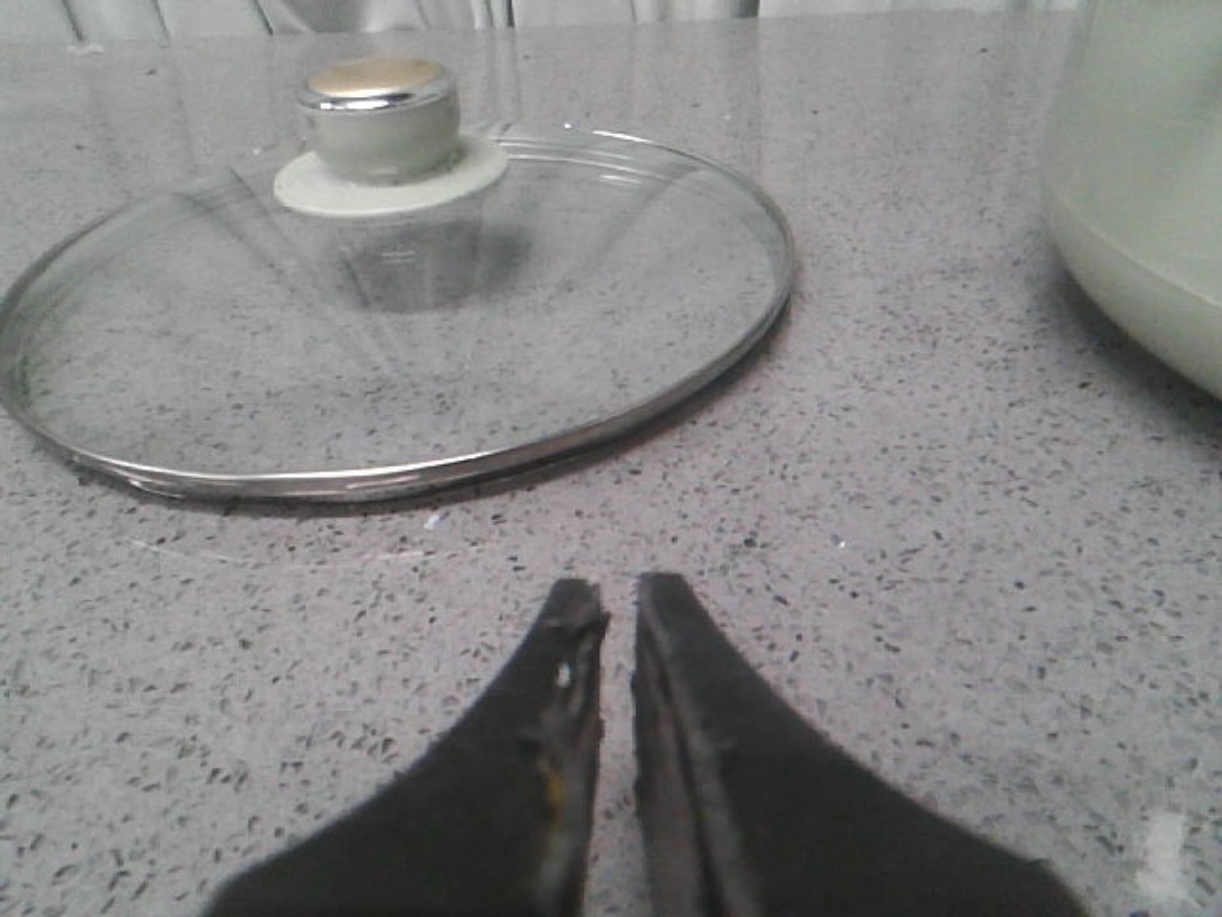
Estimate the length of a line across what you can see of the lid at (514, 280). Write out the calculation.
Real size ≈ 25.4 cm
Edges: (20, 280), (791, 280)
Size in the image = 791 - 20 = 771 px
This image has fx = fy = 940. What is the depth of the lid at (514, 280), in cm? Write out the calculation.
Depth = focal length × real size / size in the image = 940 × 25.4 / 771 = 31.0 cm
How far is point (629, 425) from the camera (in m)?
0.23
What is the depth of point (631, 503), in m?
0.21
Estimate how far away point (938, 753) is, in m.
0.15
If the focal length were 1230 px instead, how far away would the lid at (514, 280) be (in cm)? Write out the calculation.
Depth = focal length × real size / size in the image = 1230 × 25.4 / 771 = 40.5 cm
